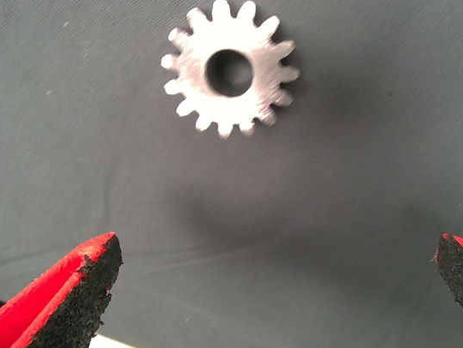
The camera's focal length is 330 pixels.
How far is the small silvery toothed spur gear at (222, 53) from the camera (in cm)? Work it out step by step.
Actual span ~ 3.5 cm
Edges: (203, 12), (254, 119)
Apparent span = sqrt((254 - 203)**2 + (119 - 12)**2) = 119 px
Depth = focal length * actual span / apparent span = 330 * 3.5 / 119 = 9.7 cm
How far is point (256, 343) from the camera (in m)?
0.18
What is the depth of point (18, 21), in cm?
12.1
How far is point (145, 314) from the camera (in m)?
0.18
